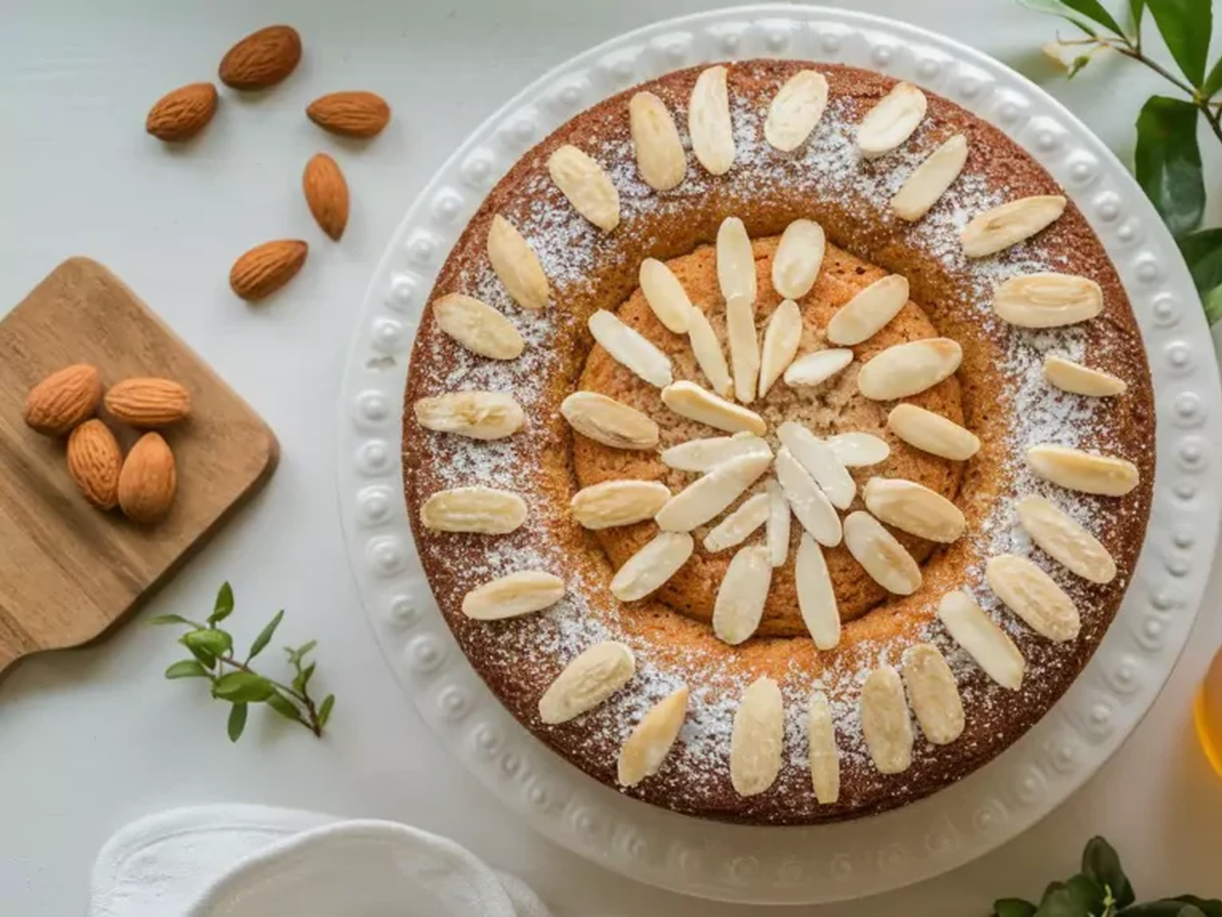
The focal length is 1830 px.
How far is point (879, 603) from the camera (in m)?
0.522
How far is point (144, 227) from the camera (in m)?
0.589
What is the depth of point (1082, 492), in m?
0.508
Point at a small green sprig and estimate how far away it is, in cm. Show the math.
Position in the image: (242, 673)
Edges: (158, 615), (328, 721)
Apparent size = sqrt((328 - 158)^2 + (721 - 615)^2) = 200 px
Real size: about 6.1 cm
Depth = focal length * real size / apparent size = 1830 * 6.1 / 200 = 55.8 cm
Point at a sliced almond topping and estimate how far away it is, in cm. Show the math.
Position in the image: (757, 737)
Edges: (749, 794), (764, 679)
Apparent size = sqrt((764 - 749)^2 + (794 - 679)^2) = 116 px
Real size: about 3.2 cm
Depth = focal length * real size / apparent size = 1830 * 3.2 / 116 = 50.5 cm
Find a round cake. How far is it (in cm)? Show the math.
Position in the image: (775, 440)
Edges: (756, 61), (802, 820)
Apparent size = sqrt((802 - 756)^2 + (820 - 61)^2) = 760 px
Real size: about 21.3 cm
Depth = focal length * real size / apparent size = 1830 * 21.3 / 760 = 51.3 cm
